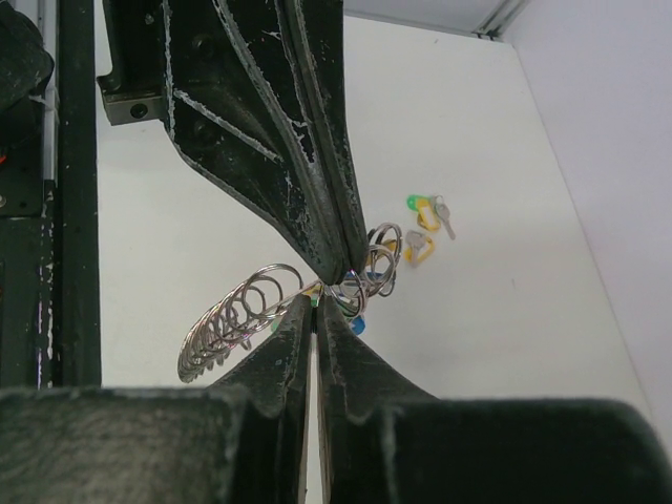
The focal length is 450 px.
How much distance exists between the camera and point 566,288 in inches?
26.57

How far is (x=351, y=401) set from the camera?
0.07m

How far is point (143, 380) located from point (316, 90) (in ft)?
1.27

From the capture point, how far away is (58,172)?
1.541ft

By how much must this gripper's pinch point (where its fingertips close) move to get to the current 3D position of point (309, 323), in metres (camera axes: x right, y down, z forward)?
(0.000, 0.002, -0.029)

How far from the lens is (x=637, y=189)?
65.5cm

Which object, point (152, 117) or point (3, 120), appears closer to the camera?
point (152, 117)

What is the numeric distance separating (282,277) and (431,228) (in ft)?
0.73

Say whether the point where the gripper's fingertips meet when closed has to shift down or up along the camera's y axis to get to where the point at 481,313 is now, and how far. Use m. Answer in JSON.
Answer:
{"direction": "down", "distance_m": 0.064}

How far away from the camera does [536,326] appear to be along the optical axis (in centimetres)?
62.8

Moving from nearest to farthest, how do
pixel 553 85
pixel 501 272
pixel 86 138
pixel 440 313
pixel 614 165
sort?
pixel 86 138
pixel 440 313
pixel 501 272
pixel 614 165
pixel 553 85

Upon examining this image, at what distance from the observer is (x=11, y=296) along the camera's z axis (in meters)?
0.40

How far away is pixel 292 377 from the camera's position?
0.275 ft

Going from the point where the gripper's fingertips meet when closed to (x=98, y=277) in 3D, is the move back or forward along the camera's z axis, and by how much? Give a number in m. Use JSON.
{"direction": "forward", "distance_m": 0.294}

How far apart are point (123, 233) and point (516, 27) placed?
777mm

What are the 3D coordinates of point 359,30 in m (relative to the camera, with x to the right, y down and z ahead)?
(0.036, -0.345, 0.704)

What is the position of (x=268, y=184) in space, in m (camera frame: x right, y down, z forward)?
(-0.022, -0.021, 0.142)

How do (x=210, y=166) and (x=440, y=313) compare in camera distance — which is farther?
(x=440, y=313)

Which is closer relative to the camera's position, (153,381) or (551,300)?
(153,381)

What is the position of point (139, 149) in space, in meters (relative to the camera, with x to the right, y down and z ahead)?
(-0.223, -0.116, 0.500)

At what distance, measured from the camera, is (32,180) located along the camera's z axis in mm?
437

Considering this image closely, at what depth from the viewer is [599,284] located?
70.5 cm

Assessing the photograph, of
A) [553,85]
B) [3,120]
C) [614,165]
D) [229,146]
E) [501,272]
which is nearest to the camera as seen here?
[229,146]

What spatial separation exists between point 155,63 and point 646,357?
744mm

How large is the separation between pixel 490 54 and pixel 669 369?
1.876 ft

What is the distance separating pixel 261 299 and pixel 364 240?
0.37m

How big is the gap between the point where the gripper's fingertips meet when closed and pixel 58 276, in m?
0.38
